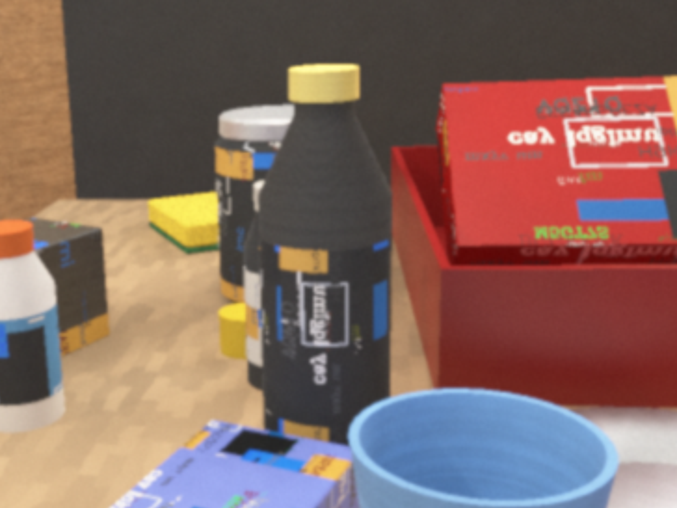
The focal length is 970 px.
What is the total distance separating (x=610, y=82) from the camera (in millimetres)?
759

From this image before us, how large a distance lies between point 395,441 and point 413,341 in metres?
0.288

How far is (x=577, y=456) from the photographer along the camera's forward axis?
0.325 m

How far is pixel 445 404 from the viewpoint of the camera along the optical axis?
345 millimetres

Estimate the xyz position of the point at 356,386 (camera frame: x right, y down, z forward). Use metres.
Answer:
(0.007, 0.059, 0.438)

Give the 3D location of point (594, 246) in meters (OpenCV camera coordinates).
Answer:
(0.167, -0.005, 0.688)

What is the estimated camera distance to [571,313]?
521 mm

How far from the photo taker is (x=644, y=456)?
47.0cm

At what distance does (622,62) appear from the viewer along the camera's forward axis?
41.95 inches

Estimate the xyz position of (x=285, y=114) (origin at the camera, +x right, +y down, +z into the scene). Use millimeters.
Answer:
(-37, -95, 666)

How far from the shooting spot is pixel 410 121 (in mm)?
1091

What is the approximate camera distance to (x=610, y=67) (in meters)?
1.067

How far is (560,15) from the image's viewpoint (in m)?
1.055
